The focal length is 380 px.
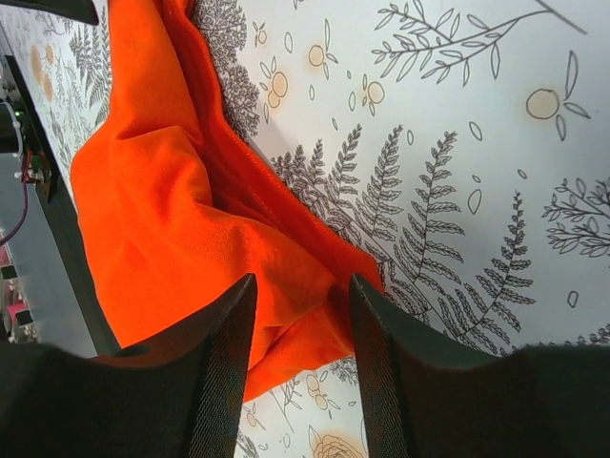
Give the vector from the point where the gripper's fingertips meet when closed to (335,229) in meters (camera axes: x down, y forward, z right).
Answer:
(-0.021, 0.017, 0.014)

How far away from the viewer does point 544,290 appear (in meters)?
0.113

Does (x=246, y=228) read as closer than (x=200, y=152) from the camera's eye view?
Yes

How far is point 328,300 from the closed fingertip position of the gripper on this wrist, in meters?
0.018

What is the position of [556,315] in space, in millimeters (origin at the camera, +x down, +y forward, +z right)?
(25, 113, 76)

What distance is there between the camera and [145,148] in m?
0.154

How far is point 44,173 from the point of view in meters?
0.464

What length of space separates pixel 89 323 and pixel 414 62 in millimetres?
497

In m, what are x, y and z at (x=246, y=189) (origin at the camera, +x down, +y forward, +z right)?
(-0.022, 0.191, -0.030)

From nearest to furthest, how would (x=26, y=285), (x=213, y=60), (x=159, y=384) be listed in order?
(x=159, y=384), (x=213, y=60), (x=26, y=285)

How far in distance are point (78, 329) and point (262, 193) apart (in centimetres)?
46.5

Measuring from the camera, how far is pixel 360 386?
117 millimetres

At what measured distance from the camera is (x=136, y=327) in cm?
24.2

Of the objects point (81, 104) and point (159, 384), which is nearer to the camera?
point (159, 384)

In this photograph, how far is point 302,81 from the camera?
162 millimetres

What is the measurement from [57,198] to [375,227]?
46.4cm

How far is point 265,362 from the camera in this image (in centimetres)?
19.4

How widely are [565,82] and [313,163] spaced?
95 millimetres

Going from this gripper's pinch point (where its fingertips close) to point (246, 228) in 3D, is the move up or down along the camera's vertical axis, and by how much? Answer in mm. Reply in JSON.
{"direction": "up", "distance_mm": 21}

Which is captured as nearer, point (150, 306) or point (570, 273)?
point (570, 273)

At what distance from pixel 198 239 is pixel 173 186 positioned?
26mm

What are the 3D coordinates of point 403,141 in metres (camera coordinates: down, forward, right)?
(-0.033, 0.136, 0.036)

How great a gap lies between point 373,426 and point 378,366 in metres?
0.021

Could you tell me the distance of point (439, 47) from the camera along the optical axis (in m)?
0.121

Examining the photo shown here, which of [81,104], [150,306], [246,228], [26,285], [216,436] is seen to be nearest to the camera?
[216,436]

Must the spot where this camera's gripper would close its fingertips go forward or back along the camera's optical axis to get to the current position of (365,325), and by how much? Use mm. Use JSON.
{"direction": "back", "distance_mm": 43}

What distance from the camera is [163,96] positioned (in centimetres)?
17.3
